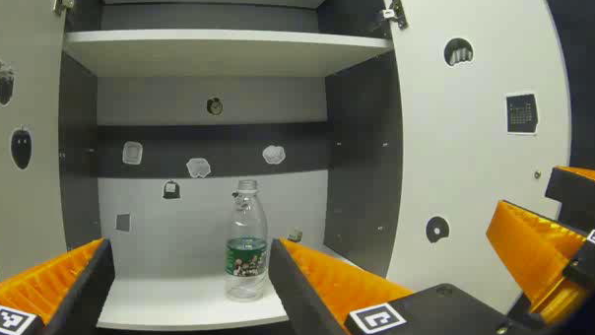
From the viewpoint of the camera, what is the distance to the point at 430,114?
15.37 inches

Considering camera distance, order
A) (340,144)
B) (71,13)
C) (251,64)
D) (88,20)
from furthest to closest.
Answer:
(340,144), (251,64), (88,20), (71,13)

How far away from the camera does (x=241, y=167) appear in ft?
2.022

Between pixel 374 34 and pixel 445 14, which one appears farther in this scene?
pixel 374 34

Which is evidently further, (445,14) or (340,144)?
(340,144)

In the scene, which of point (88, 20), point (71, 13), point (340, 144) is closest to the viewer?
point (71, 13)

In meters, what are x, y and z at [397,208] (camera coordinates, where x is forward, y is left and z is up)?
(0.470, -0.157, -0.075)

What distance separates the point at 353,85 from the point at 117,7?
1.638 ft

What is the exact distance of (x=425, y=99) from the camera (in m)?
0.395

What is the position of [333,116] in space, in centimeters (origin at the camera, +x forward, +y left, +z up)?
(64.8, -7.7, 11.5)

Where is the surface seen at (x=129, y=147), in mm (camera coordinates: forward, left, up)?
(533, 314, 36)

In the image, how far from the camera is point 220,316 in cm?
42.7

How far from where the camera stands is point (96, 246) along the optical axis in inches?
5.21

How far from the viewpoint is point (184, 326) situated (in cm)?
40.0

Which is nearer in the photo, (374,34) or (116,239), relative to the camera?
(374,34)

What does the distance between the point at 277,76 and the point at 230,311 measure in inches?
19.88

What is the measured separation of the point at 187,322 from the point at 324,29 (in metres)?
0.662

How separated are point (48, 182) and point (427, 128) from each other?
18.01 inches

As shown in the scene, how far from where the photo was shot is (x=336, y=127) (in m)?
0.640

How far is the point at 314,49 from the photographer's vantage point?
435mm

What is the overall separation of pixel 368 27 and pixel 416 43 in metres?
0.122

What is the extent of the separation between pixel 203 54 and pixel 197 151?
23.5 cm

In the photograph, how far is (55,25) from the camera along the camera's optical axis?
22.9 cm
